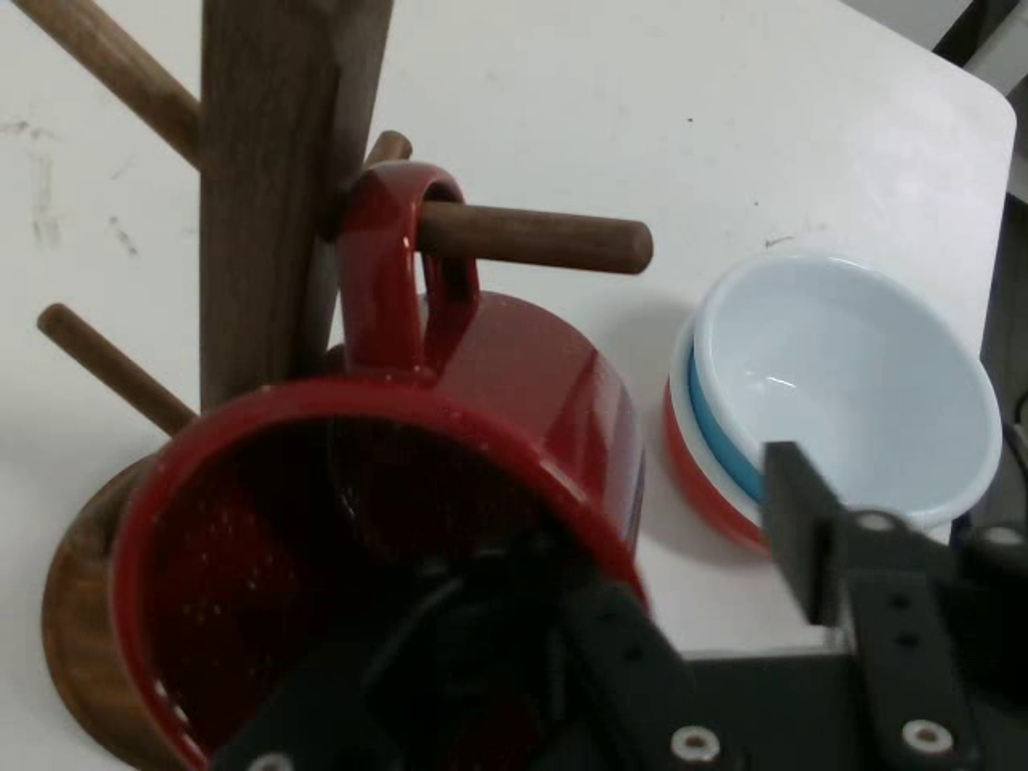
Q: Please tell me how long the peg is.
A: 0.04 meters
